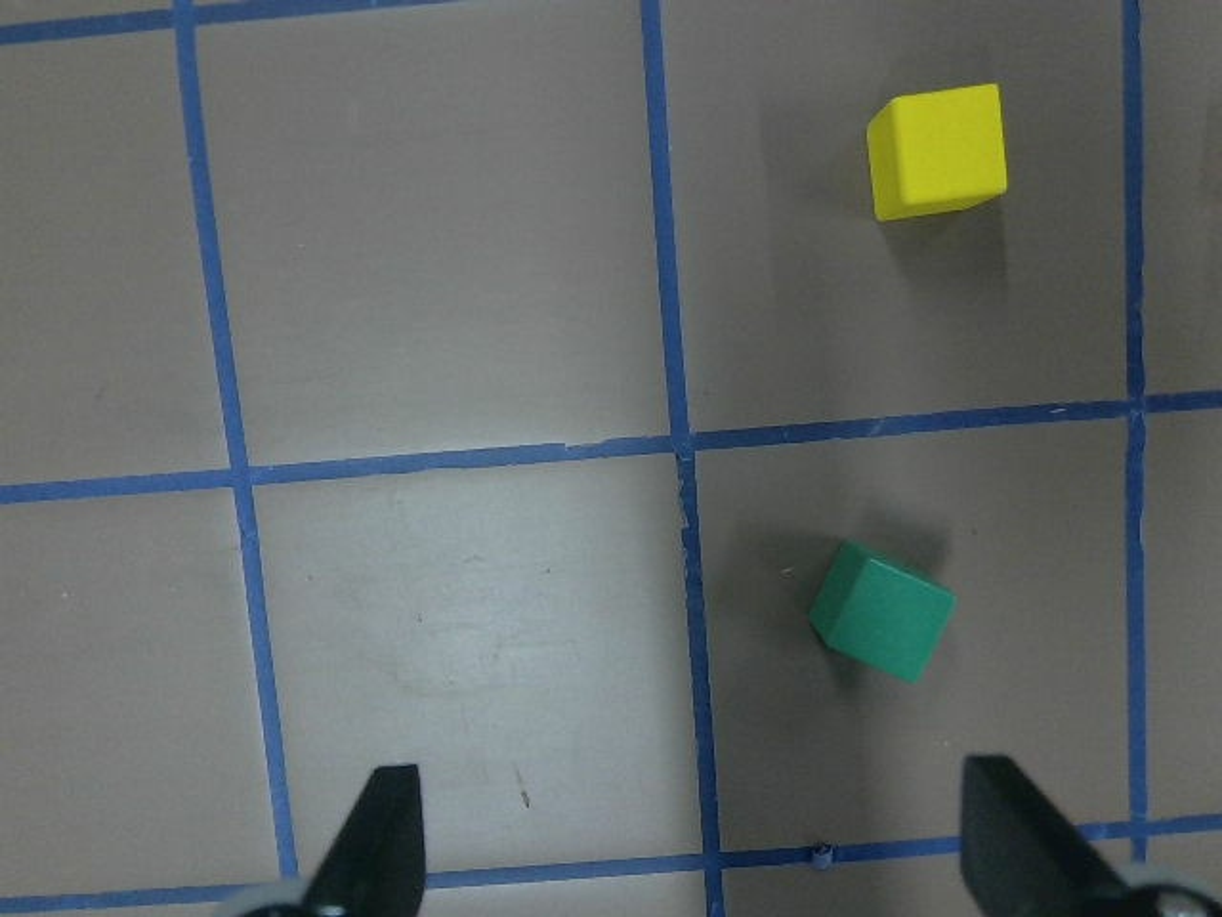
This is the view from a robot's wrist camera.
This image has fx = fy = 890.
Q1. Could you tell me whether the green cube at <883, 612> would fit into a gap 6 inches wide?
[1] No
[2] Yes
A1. 2

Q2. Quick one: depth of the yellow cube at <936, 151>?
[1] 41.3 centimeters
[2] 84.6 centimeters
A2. 1

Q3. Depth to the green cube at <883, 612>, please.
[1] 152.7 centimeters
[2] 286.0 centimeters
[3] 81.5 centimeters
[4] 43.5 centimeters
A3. 4

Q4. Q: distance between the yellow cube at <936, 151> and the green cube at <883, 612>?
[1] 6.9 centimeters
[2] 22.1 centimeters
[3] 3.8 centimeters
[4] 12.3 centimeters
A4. 2

